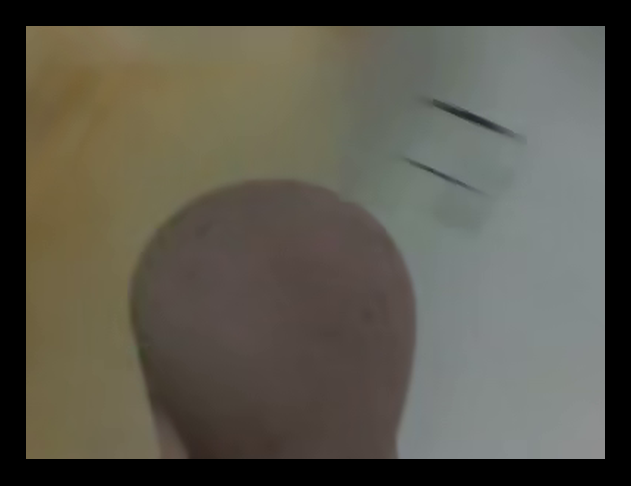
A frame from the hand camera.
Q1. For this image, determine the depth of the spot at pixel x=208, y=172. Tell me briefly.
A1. Looks like 412mm.

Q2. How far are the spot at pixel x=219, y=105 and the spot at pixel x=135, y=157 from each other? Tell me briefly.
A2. It comes to 47mm.

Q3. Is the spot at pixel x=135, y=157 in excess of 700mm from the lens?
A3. No.

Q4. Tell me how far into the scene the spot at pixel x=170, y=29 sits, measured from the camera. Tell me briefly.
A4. About 439mm.

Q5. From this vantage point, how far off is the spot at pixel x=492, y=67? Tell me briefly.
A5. About 398mm.

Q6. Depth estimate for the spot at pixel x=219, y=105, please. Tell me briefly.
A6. Maybe 422mm.

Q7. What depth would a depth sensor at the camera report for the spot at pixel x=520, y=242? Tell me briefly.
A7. About 372mm from the camera.

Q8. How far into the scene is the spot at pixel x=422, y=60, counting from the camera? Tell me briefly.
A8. Depth: 407mm.

